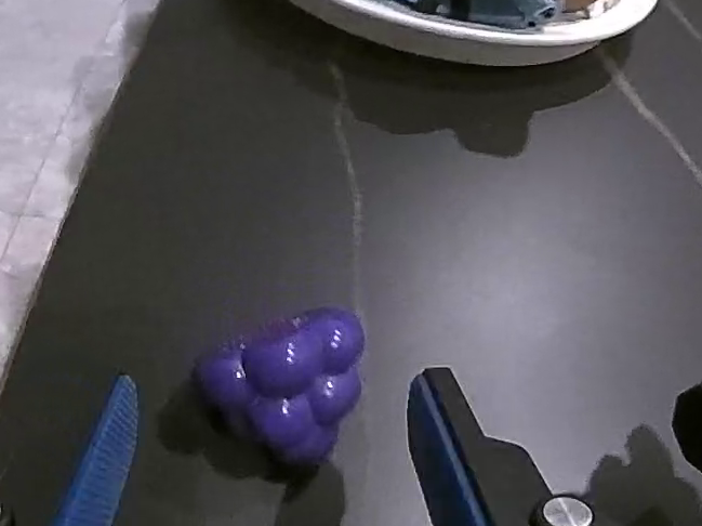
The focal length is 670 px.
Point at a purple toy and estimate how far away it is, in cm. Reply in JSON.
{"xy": [282, 385], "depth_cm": 13.0}
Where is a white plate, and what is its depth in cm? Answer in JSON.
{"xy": [439, 38], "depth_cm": 22.4}
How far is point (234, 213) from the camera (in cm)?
19.4
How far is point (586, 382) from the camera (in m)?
0.165
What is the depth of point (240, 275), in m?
0.182
